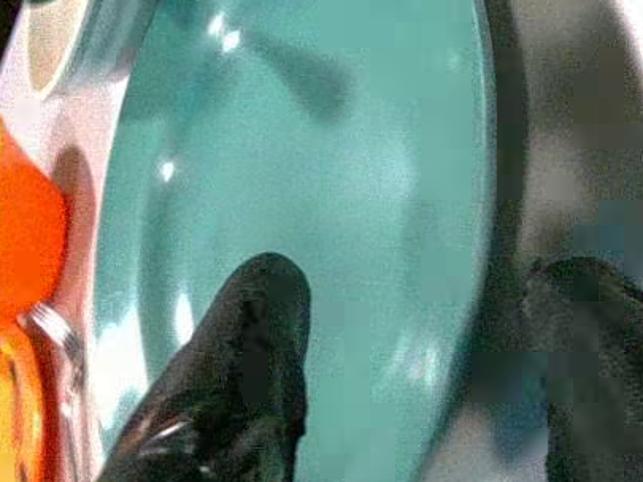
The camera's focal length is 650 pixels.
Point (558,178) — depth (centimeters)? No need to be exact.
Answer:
12 cm
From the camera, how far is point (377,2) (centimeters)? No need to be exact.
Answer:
17 cm
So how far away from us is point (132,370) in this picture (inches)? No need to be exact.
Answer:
10 in
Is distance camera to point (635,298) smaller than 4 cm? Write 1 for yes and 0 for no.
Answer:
0
